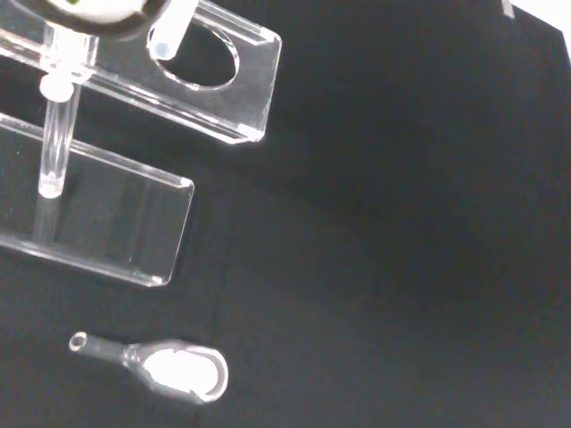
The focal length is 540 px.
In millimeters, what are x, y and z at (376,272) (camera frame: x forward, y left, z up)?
(505, -82, -54)

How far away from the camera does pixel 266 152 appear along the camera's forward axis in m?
0.511

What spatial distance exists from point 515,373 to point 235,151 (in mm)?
338

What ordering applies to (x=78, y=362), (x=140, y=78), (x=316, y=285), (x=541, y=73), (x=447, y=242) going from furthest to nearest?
(x=541, y=73) → (x=447, y=242) → (x=316, y=285) → (x=78, y=362) → (x=140, y=78)

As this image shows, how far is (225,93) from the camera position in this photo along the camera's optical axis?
268 mm

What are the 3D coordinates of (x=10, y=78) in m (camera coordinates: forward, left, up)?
(0.431, 0.217, 0.107)

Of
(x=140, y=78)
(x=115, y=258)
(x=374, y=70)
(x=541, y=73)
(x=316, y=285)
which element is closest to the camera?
(x=140, y=78)

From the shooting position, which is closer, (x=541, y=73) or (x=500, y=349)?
(x=500, y=349)

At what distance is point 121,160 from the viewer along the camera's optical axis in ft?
1.446

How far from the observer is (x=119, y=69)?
244 millimetres

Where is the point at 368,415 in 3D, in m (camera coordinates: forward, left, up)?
(0.437, -0.064, -0.160)

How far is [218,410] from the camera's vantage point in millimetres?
387

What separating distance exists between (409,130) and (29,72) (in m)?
0.386

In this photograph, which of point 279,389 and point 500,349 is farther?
point 500,349

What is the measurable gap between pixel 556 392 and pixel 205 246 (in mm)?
373

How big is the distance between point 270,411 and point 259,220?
157mm

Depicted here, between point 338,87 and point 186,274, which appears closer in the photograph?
point 186,274

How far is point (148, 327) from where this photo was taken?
0.391 m

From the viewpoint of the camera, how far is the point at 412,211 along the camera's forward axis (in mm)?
561

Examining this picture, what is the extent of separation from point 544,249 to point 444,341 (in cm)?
20.6

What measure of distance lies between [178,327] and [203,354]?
29 millimetres

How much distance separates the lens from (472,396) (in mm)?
490

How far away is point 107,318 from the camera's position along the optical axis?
382mm
